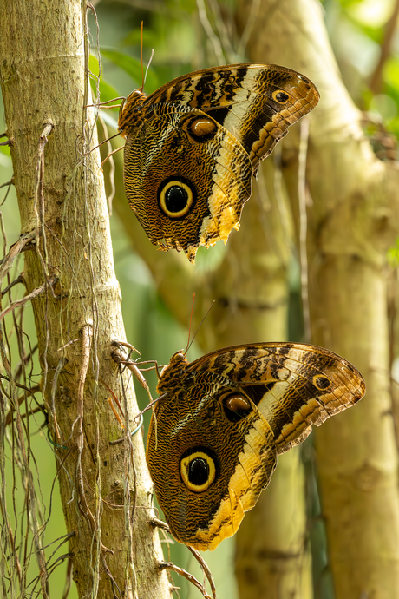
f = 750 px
- What's the range from the camera to the butterfly seen at 237,428?
- 11.2 in
- How much distance separates the camera from the upper butterfly seen at 205,148?
- 10.8 in
- Length of the straight line joining the butterfly seen at 237,428 and point 234,434?
- 0.1 in
- From this vantage point, how far off is point 234,434?
- 11.2 in
